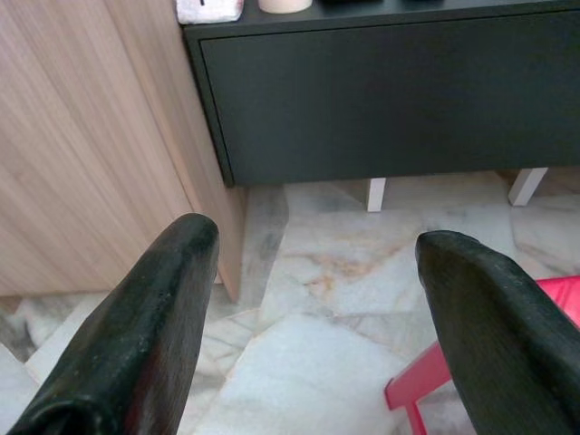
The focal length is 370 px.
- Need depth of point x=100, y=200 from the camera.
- About 0.599 m.
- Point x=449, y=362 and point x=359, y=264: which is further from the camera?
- Point x=359, y=264 sits farther back.
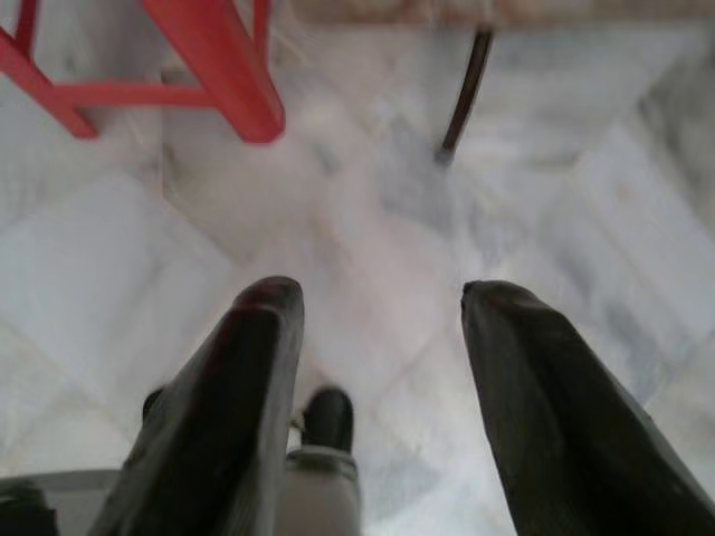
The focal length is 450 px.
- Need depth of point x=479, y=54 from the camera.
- About 0.526 m.
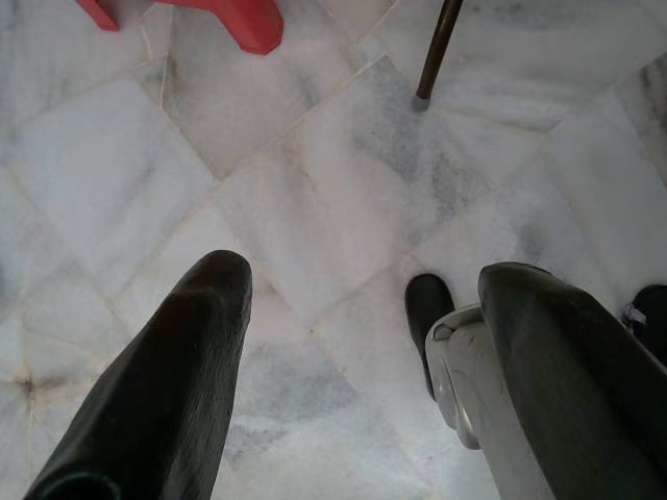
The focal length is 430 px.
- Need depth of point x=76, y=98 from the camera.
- About 0.723 m.
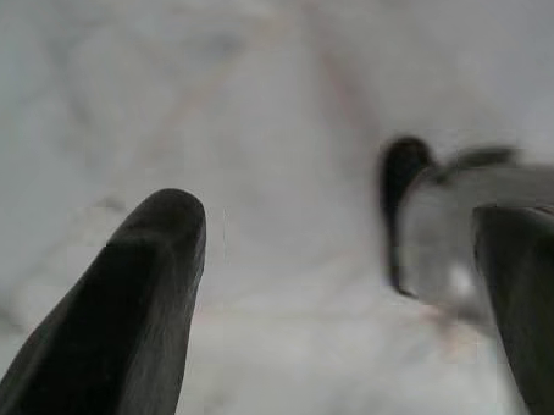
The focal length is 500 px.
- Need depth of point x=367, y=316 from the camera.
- About 0.626 m.
